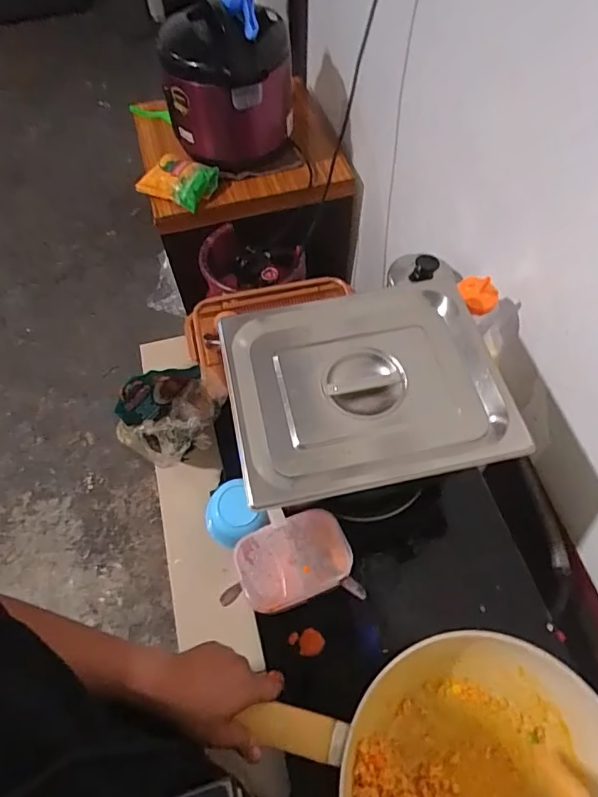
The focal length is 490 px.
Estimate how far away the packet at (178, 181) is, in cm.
119.3
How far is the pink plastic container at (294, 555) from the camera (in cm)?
63.5
